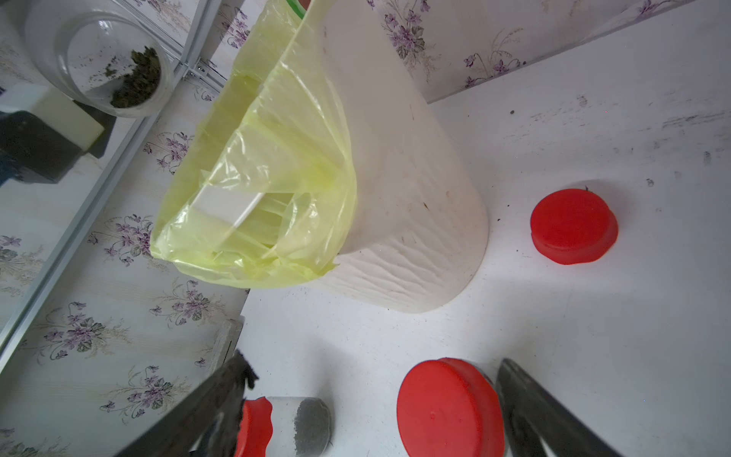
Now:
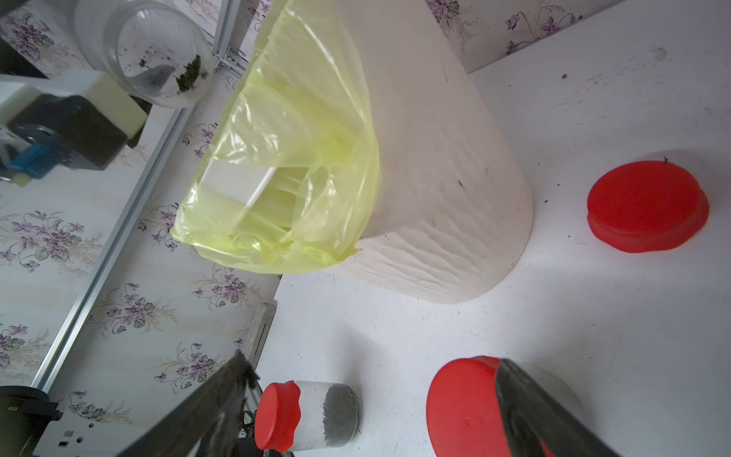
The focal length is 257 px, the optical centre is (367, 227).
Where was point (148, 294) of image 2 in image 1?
[97, 313]
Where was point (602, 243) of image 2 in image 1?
[542, 256]
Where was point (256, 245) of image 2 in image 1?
[239, 261]
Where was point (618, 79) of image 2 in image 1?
[552, 118]
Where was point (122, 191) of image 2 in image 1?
[70, 201]
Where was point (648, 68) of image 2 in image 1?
[574, 112]
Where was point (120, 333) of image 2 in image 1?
[60, 358]
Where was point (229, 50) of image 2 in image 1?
[198, 60]
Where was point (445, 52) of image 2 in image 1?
[412, 94]
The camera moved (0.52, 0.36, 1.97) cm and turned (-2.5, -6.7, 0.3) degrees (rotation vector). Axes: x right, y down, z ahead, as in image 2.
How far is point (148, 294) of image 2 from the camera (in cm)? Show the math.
Same point in image 1: (97, 313)
Lens distortion: small
Corrected for the turn = (97, 313) rotated by (2.5, 6.7, -0.3) degrees = (157, 294)
Parallax in x = 157 - 148 = 9 px, too small to triangulate
Depth ≈ 64.4 cm
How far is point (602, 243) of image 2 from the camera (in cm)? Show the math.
Same point in image 1: (542, 256)
Lens distortion: small
Corrected for the turn = (542, 256) rotated by (2.5, 6.7, -0.3) degrees = (589, 246)
Parallax in x = 589 - 602 = -13 px
Pixels from centre = 589 - 367 = 222 px
Depth = (focal length · move right - pixels from centre · move ahead) / parallax = (257 · 0.52 - 222 · 1.97) / (-13) = (133.64 - 437.34) / (-13) = -303.7 / (-13) = 23.4 cm
